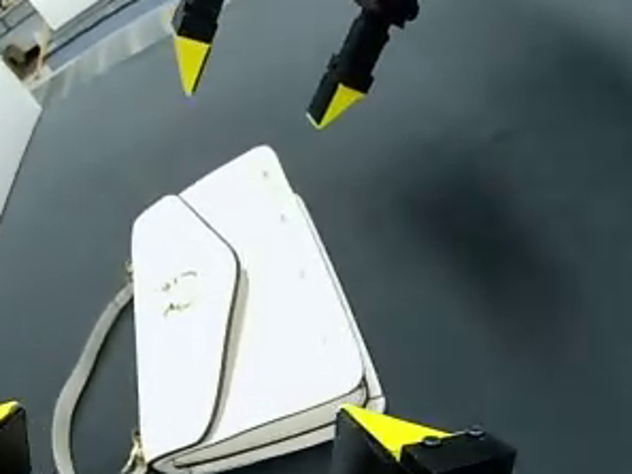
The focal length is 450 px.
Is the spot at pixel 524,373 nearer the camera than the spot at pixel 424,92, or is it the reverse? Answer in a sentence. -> The spot at pixel 524,373 is the nearer one.
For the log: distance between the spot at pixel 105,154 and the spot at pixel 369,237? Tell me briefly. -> About 383 mm.
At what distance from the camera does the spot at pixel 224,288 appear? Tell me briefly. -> Somewhere near 255 mm.
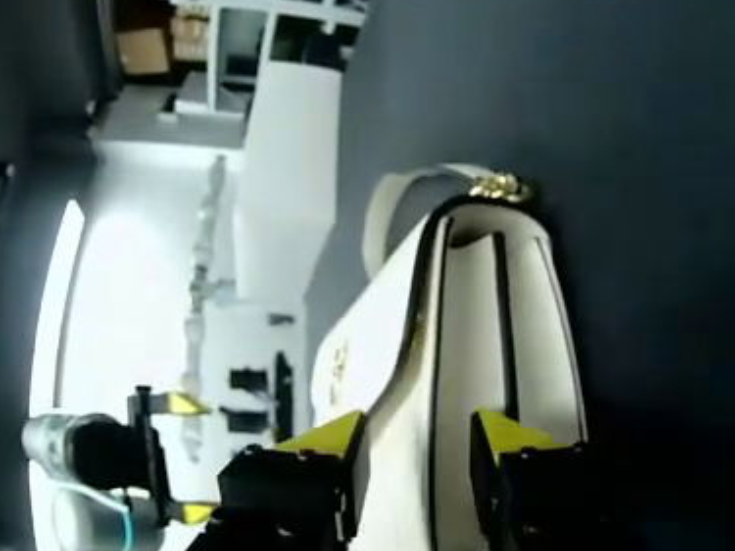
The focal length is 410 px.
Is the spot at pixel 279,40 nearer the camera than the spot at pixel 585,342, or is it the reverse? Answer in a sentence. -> The spot at pixel 585,342 is the nearer one.
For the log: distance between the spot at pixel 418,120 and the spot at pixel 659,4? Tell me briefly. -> About 212 mm.
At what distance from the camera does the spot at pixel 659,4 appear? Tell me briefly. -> Somewhere near 83 mm.
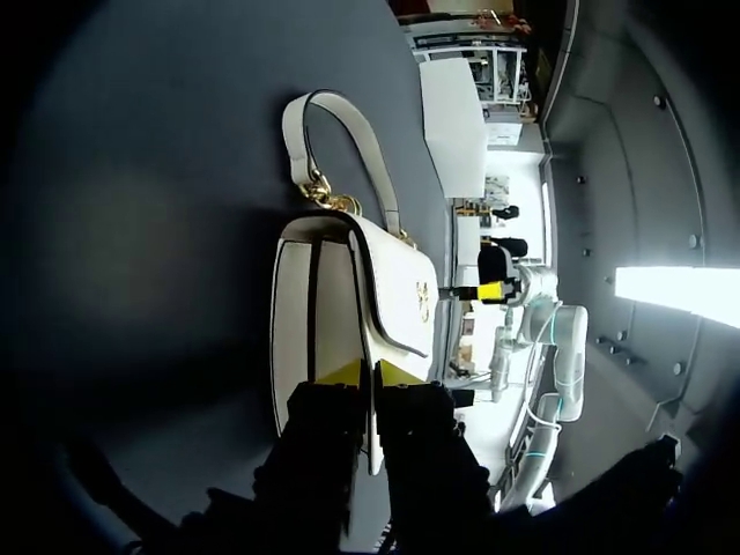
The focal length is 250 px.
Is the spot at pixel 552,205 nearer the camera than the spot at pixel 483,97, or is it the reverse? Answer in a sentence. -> The spot at pixel 483,97 is the nearer one.
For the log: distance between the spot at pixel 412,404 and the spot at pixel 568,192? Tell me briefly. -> About 5608 mm.
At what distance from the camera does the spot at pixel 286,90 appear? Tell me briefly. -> Somewhere near 114 mm.
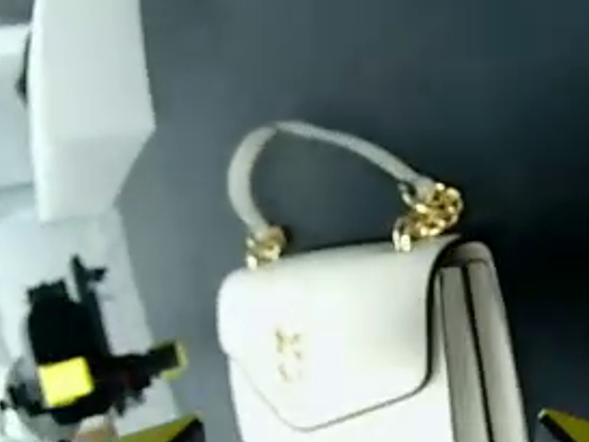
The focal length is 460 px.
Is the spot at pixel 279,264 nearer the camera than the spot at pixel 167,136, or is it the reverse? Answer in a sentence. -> The spot at pixel 279,264 is the nearer one.
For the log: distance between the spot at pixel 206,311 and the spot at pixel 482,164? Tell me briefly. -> About 373 mm.
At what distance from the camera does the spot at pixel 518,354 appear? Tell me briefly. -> Somewhere near 185 mm.
